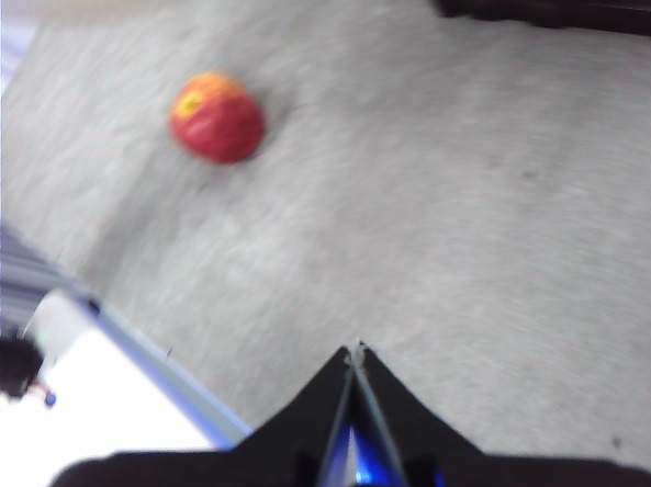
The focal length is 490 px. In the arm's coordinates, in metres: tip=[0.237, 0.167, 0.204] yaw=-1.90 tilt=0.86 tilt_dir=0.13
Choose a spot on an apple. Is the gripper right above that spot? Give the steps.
Apple: pixel (216, 116)
Going straight down, the gripper lands at: (505, 412)
Offset right in the image ≈ -0.194 m
Offset up in the image ≈ 0.231 m
Image right, in the arm's axes = (cos(yaw), sin(yaw)) = (cos(-1.90), sin(-1.90)) = (-0.323, -0.946)
Image up, in the arm's axes = (-sin(yaw), cos(yaw)) = (0.946, -0.323)
Move = offset right × image right + offset up × image up = -0.194 × (-0.323, -0.946) + 0.231 × (0.946, -0.323) = (0.281, 0.109) m
New position = tip + move = (0.237, 0.167) + (0.281, 0.109) = (0.518, 0.276) m
Length of the move = √(0.281² + 0.109²) = 0.301 m
Lined up (within 0.02 m)? 0.301 ≥ 0.02, so no
